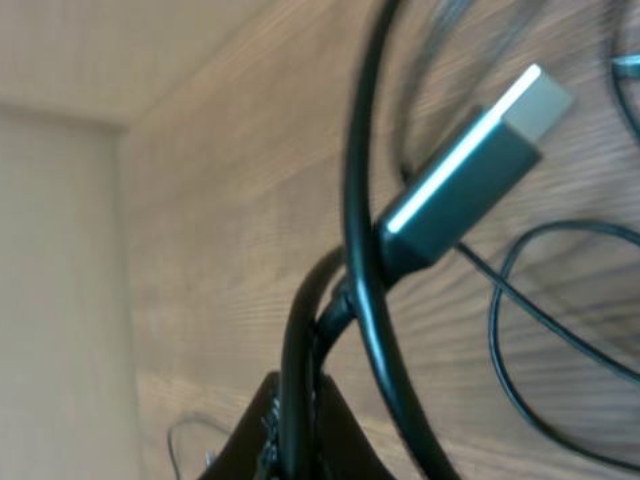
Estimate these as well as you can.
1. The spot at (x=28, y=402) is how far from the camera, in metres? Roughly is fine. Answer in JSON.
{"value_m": 0.59}
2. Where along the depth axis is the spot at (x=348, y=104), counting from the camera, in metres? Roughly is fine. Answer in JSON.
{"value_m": 0.35}
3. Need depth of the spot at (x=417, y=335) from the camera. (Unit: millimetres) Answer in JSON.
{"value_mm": 303}
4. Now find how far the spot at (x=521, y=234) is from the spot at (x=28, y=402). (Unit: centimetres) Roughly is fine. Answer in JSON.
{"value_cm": 66}
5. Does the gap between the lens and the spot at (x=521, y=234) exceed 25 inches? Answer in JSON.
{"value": false}
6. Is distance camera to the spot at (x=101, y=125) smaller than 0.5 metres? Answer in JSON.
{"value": false}
